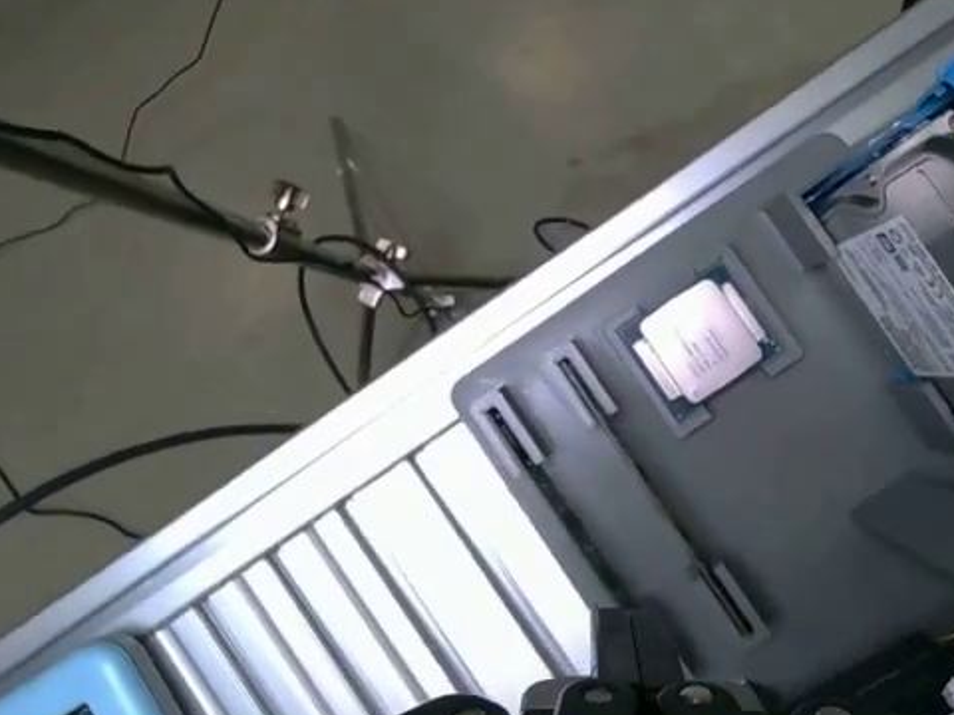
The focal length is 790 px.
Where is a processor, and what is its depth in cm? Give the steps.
Position in the image: (702, 340)
Opposite edges: (651, 375), (747, 309)
Size in the image = √((747 - 651)² + (375 - 309)²) = 116 px
Physical size ≈ 4.9 cm
Depth = focal length × physical size / size in the image = 790 × 4.9 / 116 = 33.4 cm
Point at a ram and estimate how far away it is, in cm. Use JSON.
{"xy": [575, 525], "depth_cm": 33.2}
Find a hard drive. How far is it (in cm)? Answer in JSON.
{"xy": [953, 298], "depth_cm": 24.7}
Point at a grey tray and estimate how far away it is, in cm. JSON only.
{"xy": [825, 521], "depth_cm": 33.7}
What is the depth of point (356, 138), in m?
1.226
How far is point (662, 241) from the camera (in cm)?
34.5
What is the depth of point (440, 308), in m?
1.007
